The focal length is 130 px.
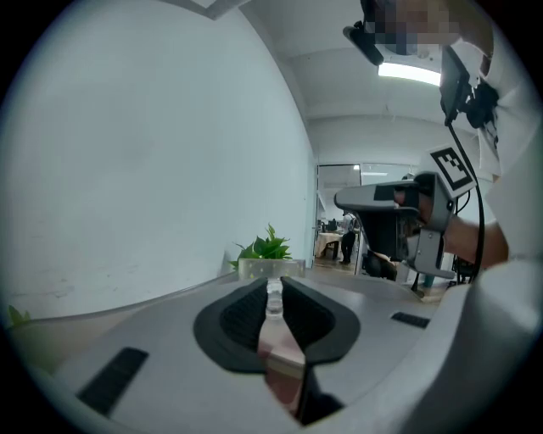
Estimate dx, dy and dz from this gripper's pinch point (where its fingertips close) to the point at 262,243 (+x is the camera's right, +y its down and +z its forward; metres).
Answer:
(-0.040, 0.044, 0.347)

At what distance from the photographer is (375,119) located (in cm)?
179.0

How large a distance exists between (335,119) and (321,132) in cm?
43.8

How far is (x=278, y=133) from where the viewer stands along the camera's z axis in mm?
868

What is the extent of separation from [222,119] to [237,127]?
0.282ft

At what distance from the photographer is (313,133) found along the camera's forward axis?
232.4cm

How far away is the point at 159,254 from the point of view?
10.33 inches

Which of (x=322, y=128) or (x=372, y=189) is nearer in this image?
(x=372, y=189)

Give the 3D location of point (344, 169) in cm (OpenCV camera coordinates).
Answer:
(152.3, -99.0, 238.6)

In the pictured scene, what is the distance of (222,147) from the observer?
0.427m

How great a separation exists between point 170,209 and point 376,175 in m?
2.971

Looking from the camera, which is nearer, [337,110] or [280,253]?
[280,253]

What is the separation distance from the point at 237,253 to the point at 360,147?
2836mm

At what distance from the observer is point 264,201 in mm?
734

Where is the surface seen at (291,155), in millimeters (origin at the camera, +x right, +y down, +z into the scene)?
(193, -595, 1157)

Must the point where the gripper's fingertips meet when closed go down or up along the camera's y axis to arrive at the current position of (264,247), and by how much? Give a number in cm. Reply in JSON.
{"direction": "down", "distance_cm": 5.7}

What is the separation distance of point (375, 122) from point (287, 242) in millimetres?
2989

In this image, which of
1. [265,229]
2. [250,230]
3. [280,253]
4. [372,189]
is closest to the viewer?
[372,189]

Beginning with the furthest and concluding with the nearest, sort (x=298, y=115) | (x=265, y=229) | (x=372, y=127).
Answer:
(x=372, y=127)
(x=298, y=115)
(x=265, y=229)

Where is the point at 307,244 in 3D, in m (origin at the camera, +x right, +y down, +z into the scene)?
(0.582, 0.446, 1.994)

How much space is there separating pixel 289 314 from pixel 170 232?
0.356 m

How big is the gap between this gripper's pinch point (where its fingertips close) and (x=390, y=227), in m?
0.159

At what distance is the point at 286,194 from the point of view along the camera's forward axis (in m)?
1.057

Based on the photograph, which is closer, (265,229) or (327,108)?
(265,229)

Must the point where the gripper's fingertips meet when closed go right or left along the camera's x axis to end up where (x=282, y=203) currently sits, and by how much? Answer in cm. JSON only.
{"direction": "right", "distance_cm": 7.5}

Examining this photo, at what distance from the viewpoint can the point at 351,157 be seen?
2.118m

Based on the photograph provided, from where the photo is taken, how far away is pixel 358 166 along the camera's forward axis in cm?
215.3
